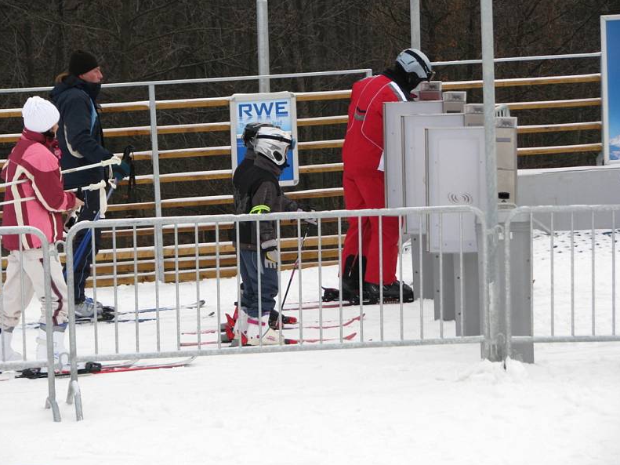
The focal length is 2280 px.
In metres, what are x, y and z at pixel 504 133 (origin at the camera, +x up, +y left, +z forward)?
(0.60, -1.18, 13.82)

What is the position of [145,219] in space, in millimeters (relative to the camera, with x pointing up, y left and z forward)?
(66, 871, 12044)

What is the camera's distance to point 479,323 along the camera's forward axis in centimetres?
1409

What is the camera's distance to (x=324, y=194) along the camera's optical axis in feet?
77.2

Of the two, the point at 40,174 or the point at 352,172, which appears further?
the point at 352,172

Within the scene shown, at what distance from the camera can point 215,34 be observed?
1636 inches

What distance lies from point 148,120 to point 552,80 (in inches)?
659

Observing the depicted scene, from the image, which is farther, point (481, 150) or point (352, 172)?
point (352, 172)

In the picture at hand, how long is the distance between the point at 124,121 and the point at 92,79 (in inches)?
861

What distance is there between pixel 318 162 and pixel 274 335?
2538 centimetres

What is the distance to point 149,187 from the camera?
38881mm

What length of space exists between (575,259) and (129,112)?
19.0 m

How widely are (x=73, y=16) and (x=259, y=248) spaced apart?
89.1 feet

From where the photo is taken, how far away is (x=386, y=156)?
16923mm

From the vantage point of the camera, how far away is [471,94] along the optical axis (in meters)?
38.8

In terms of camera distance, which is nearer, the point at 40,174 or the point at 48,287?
the point at 48,287

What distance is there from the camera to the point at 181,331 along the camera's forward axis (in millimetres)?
16372

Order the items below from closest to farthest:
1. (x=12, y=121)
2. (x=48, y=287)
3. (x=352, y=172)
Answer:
(x=48, y=287) → (x=352, y=172) → (x=12, y=121)

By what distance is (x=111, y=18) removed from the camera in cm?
3921

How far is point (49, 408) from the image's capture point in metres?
11.8

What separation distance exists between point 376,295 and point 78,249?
238 centimetres

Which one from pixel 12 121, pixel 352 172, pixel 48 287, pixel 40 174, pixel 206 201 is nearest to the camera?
pixel 48 287

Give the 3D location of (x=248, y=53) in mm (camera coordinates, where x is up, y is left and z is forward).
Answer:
(3221, 1102, 41026)
